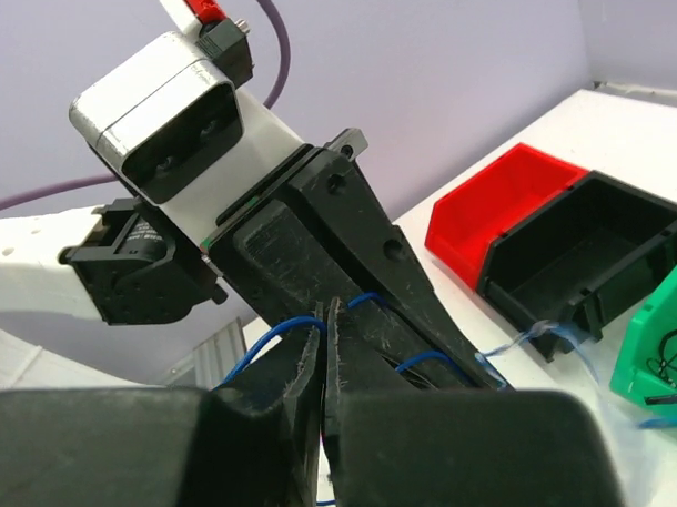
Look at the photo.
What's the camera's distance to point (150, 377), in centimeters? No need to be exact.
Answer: 77 cm
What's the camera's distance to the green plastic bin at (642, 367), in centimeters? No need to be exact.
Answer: 35 cm
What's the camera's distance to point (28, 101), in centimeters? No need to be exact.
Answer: 51 cm
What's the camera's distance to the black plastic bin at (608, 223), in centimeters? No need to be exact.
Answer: 49 cm
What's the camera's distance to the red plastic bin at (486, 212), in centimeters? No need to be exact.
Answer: 59 cm
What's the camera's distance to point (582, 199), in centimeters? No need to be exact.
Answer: 47 cm
